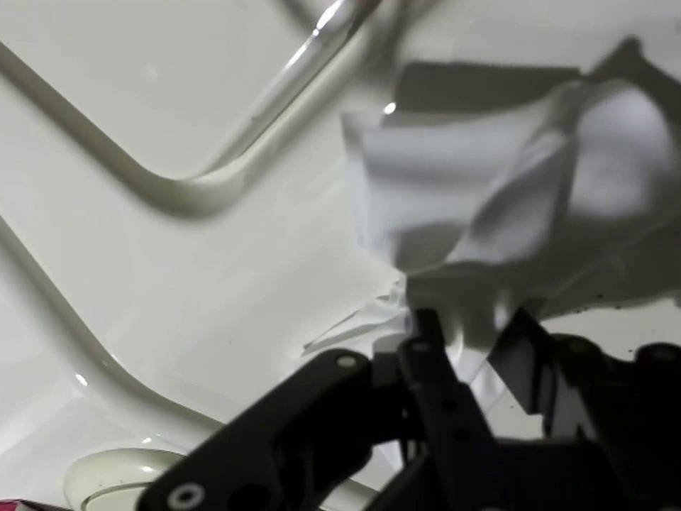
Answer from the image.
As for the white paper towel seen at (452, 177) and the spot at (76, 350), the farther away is the spot at (76, 350).
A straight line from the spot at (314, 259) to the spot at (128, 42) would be 0.083 meters long.
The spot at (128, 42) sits 0.156 meters from the camera.
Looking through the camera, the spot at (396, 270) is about 0.162 meters away.
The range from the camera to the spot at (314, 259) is 0.164 meters.
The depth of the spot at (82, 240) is 0.202 meters.
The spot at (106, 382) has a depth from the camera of 0.232 meters.
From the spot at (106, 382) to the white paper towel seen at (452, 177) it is 0.180 meters.
